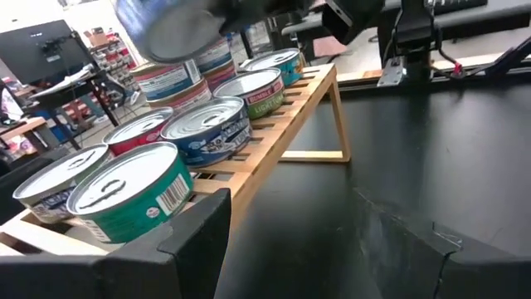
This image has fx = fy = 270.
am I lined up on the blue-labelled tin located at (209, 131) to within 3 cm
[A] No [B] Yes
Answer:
[A] No
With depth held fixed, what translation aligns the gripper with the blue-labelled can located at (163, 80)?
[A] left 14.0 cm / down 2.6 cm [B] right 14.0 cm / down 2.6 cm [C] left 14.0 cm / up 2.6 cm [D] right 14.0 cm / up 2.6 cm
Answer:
[C] left 14.0 cm / up 2.6 cm
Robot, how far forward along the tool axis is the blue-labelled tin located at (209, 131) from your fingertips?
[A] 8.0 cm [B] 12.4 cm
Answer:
[B] 12.4 cm
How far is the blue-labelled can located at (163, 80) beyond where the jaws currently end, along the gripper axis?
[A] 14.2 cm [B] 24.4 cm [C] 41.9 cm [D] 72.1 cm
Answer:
[B] 24.4 cm
